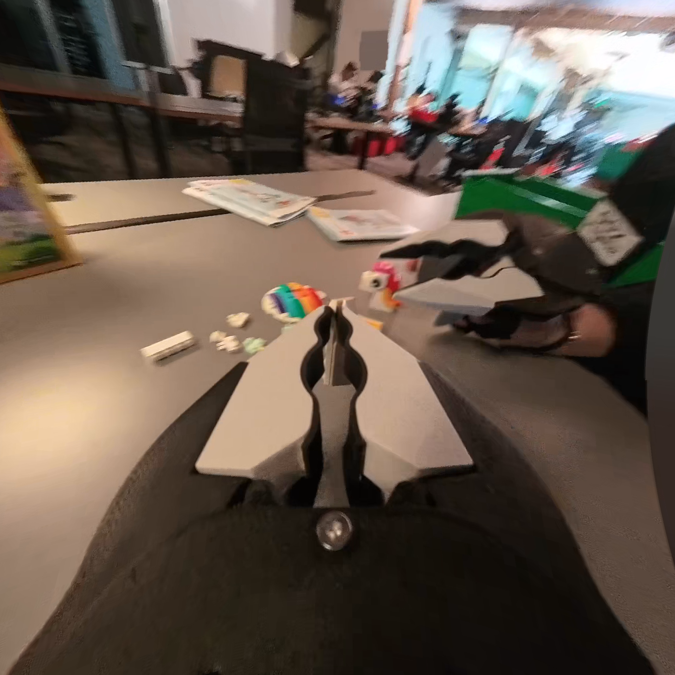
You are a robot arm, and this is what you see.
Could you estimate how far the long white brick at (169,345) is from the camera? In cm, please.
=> 21.7 cm.
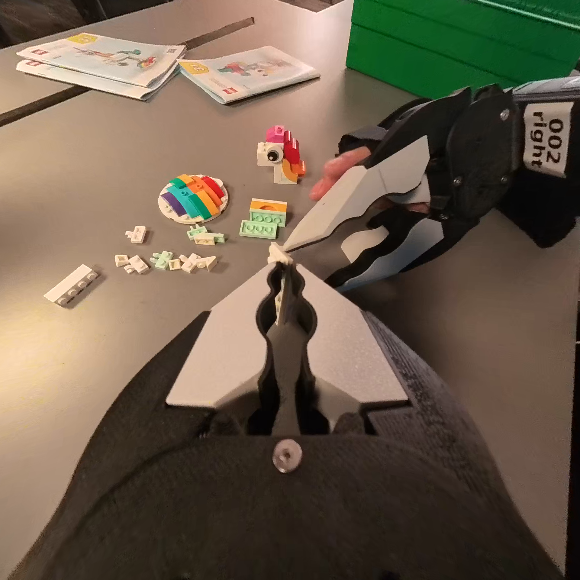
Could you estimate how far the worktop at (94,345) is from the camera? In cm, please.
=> 16.6 cm.
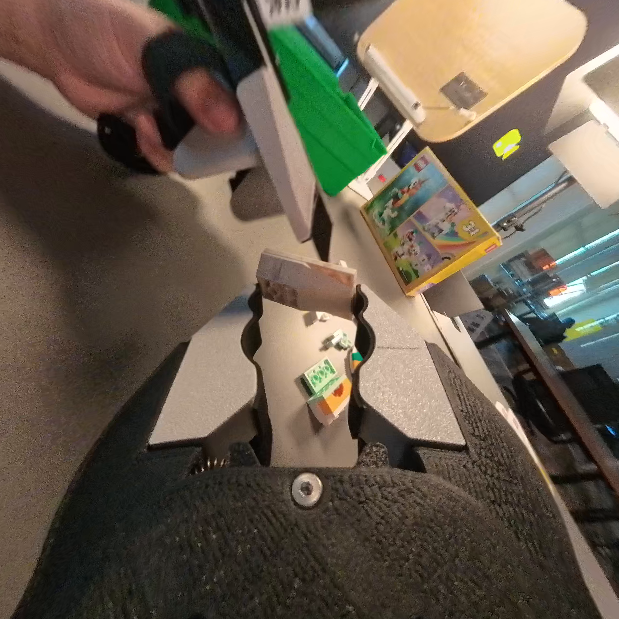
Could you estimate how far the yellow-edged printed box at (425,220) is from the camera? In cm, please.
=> 40.5 cm.
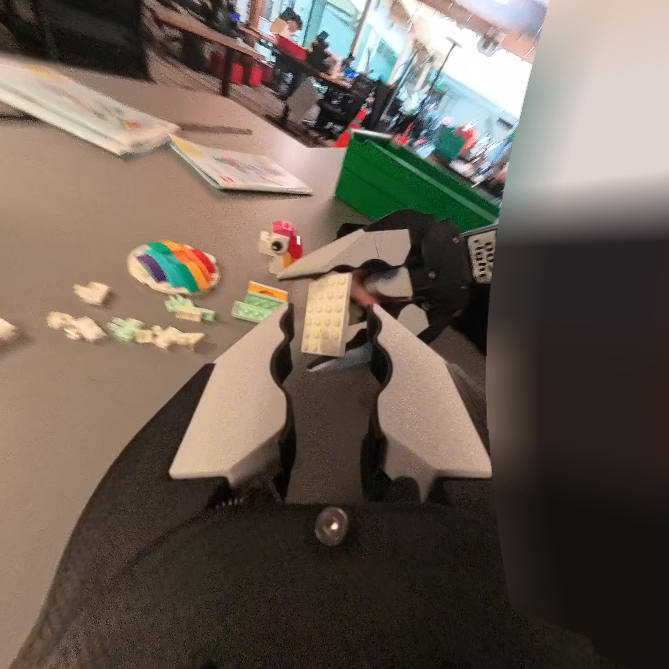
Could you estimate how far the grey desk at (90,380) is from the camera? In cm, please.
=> 15.3 cm.
